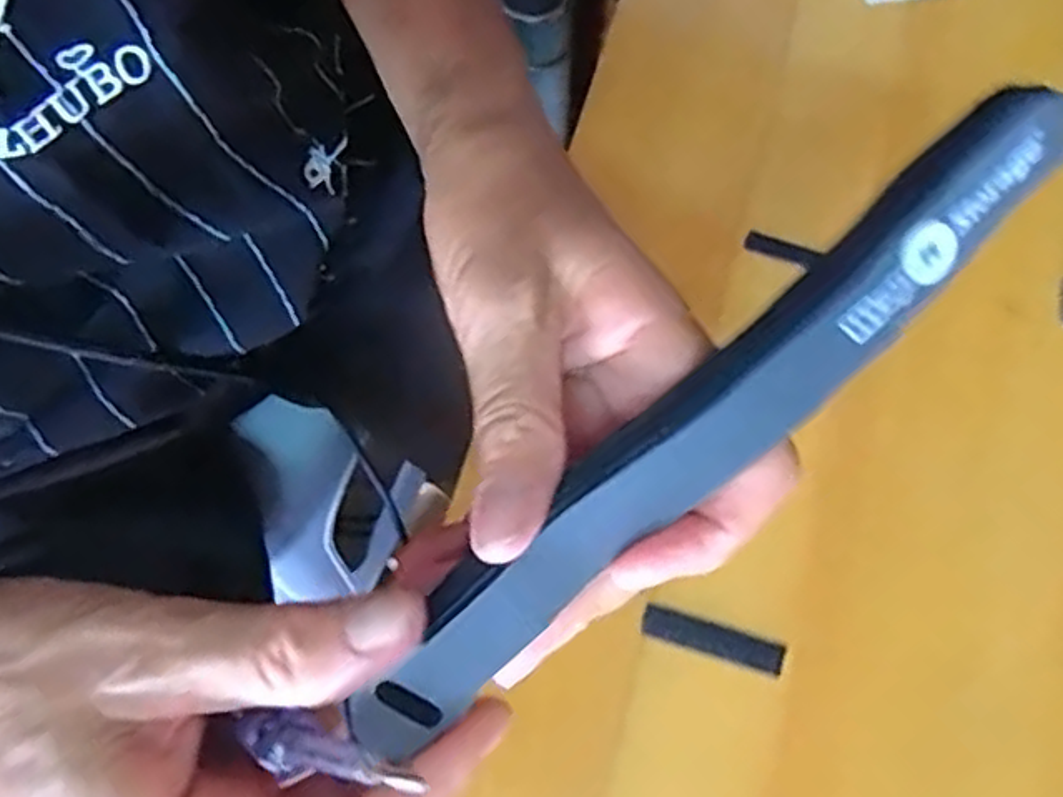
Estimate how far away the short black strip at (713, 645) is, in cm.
30.6
